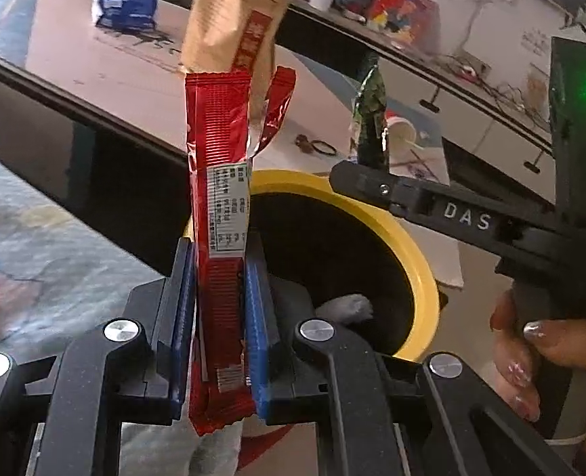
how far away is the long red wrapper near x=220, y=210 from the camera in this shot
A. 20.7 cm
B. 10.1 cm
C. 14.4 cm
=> B
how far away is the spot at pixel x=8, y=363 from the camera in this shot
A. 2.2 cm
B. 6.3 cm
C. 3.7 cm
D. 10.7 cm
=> B
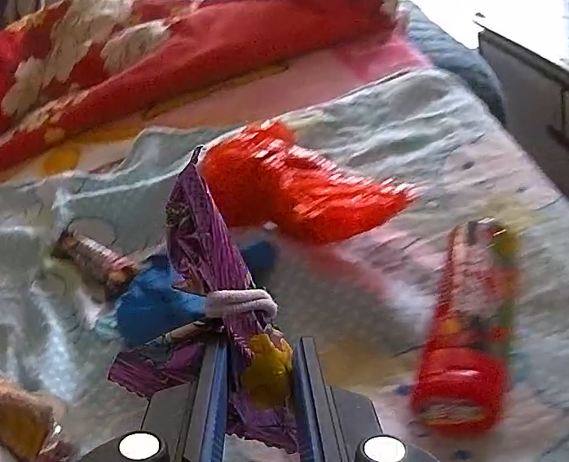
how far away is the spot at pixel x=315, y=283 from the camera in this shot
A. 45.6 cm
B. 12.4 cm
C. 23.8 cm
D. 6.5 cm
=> C
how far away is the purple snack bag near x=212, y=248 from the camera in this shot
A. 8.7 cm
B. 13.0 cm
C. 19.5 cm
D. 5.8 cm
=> B
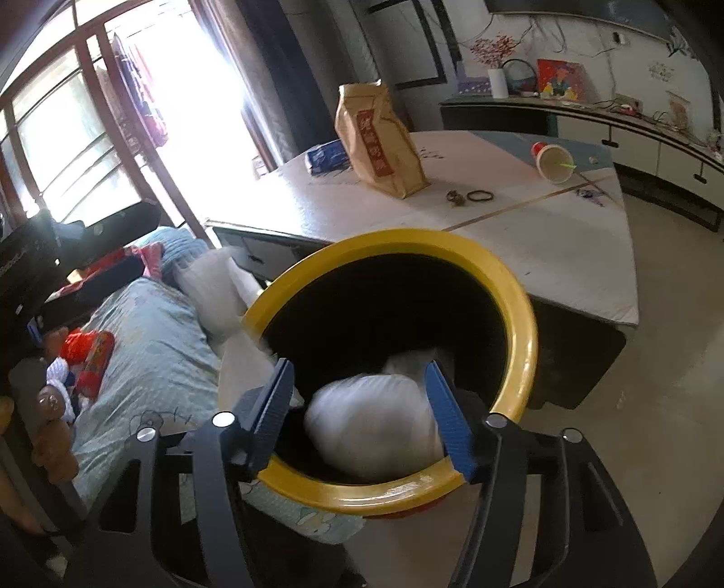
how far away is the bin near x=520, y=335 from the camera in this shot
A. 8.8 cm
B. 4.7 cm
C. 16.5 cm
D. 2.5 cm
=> C
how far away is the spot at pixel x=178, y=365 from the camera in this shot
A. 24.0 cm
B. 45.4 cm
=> A
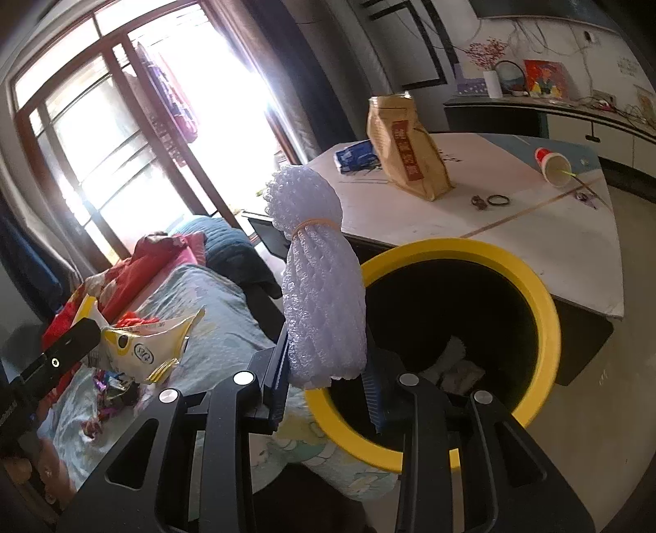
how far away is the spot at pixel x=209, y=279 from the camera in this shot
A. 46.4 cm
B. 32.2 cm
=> A
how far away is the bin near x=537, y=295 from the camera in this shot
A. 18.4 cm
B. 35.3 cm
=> A
